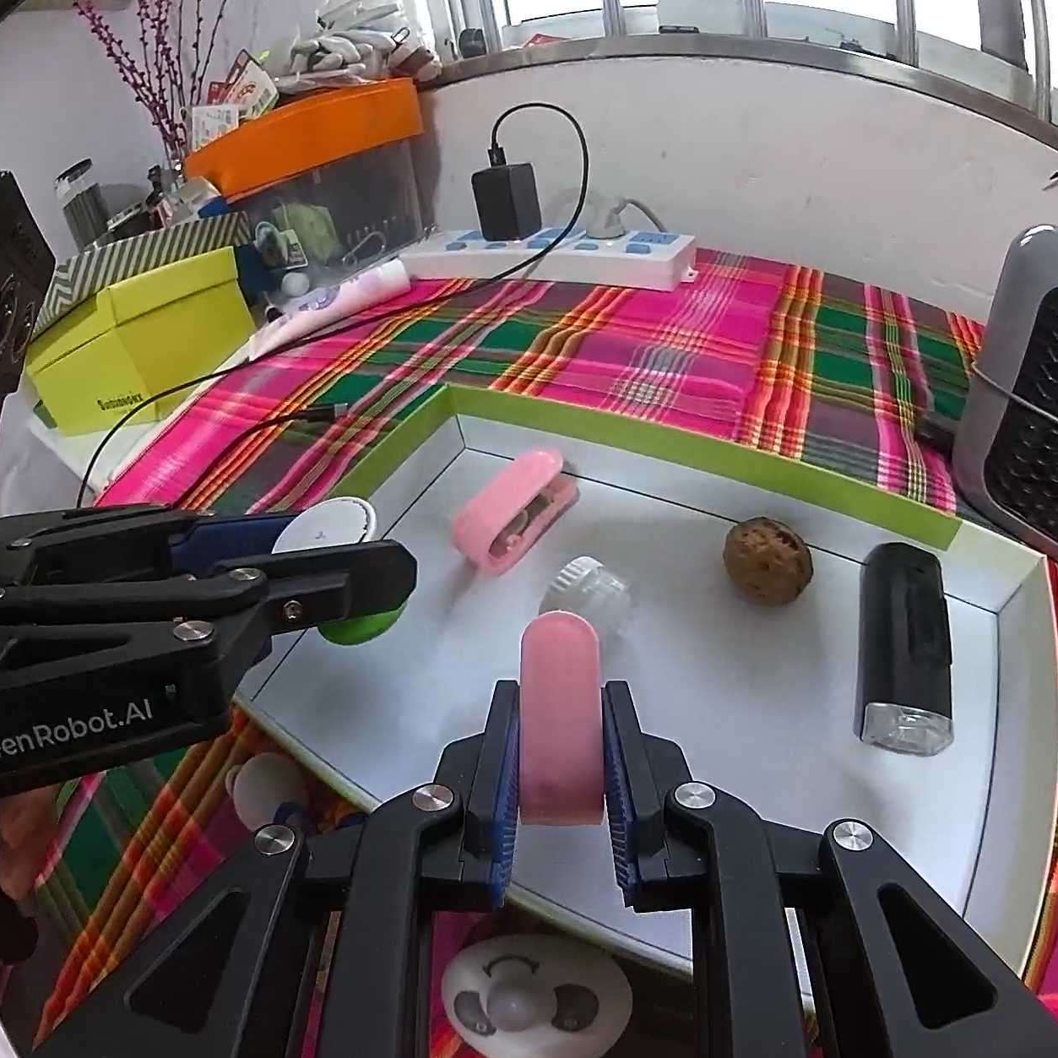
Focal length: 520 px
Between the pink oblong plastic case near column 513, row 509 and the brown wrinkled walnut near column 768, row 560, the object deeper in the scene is the pink oblong plastic case.
